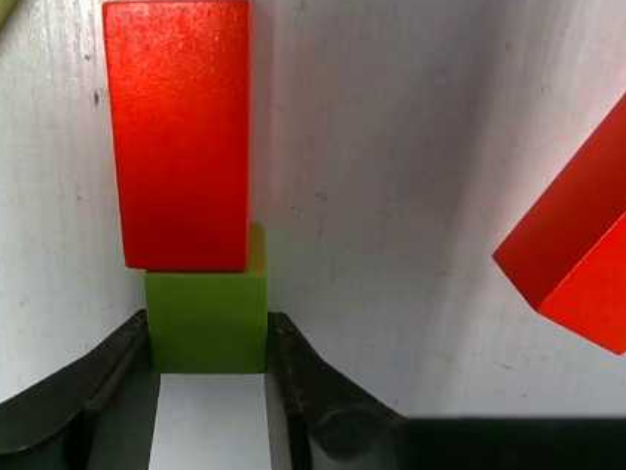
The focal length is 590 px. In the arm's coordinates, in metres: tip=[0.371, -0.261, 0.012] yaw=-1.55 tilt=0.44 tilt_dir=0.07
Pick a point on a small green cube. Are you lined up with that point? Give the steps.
Small green cube: pixel (205, 317)
Going straight down, the gripper lands at: (211, 325)
Error right in the picture ≈ 0.001 m
Error up in the picture ≈ 0.016 m
Picture right, in the arm's axes = (cos(yaw), sin(yaw)) = (cos(-1.55), sin(-1.55)) = (0.021, -1.000)
Picture up, in the arm's axes = (-sin(yaw), cos(yaw)) = (1.000, 0.021)
Move = error right * picture right + error up * picture up = 0.001 * (0.021, -1.000) + 0.016 * (1.000, 0.021) = (0.016, -0.001) m
New position = tip + move = (0.371, -0.261) + (0.016, -0.001) = (0.387, -0.262) m
Distance to move = sqrt(0.016^2 + (-0.001)^2) = 0.016 m
Lined up (within 0.02 m)? 0.016 < 0.02, so yes
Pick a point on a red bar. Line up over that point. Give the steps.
Red bar: pixel (176, 52)
Going straight down, the gripper lands at: (211, 325)
Error right in the picture ≈ -0.003 m
Error up in the picture ≈ 0.069 m
Picture right, in the arm's axes = (cos(yaw), sin(yaw)) = (cos(-1.55), sin(-1.55)) = (0.021, -1.000)
Picture up, in the arm's axes = (-sin(yaw), cos(yaw)) = (1.000, 0.021)
Move = error right * picture right + error up * picture up = -0.003 * (0.021, -1.000) + 0.069 * (1.000, 0.021) = (0.069, 0.004) m
New position = tip + move = (0.371, -0.261) + (0.069, 0.004) = (0.440, -0.257) m
Distance to move = sqrt(0.069^2 + 0.004^2) = 0.069 m
Lined up already (within 0.02 m)? 0.069 >= 0.02, so no
